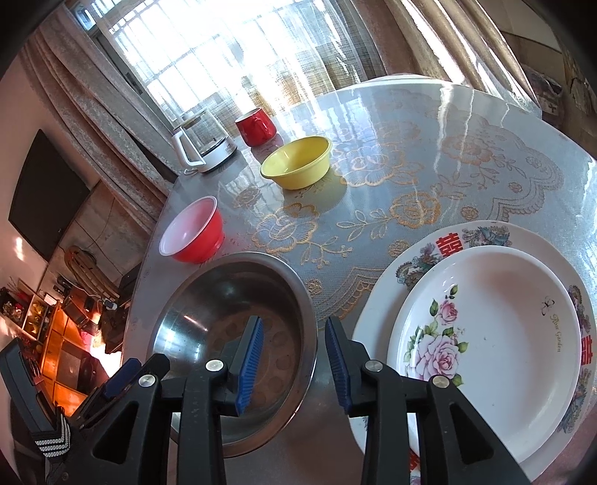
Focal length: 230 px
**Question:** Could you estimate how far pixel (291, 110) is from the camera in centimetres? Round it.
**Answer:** ~65 cm

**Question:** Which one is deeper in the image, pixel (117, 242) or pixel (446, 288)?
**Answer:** pixel (117, 242)

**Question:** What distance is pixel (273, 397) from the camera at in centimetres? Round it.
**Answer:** ~17 cm

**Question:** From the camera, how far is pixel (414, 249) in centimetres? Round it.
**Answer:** ~15 cm

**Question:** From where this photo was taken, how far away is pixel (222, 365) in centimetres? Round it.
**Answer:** ~8 cm

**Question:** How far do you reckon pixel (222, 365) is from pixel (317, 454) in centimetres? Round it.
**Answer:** ~12 cm

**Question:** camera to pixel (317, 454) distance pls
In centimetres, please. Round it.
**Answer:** ~12 cm

